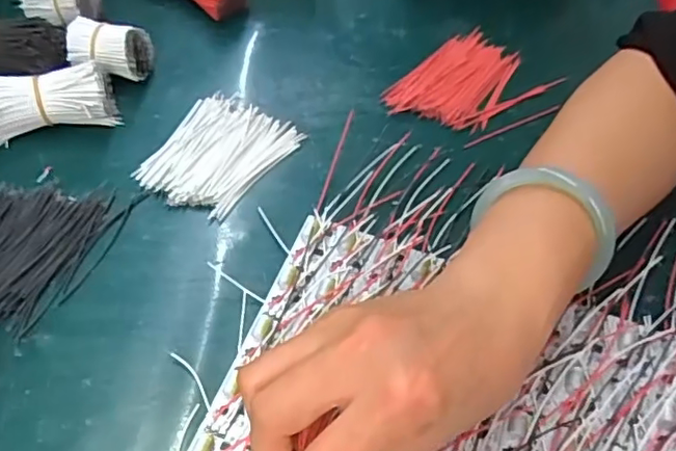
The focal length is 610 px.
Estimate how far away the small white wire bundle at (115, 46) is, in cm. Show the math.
Opposite edges: (65, 34), (154, 60)
Real size ≈ 6.3 cm
Size in the image = sqrt((154 - 65)^2 + (60 - 34)^2) = 93 px
Distance = focal length * real size / size in the image = 610 * 6.3 / 93 = 41.3 cm
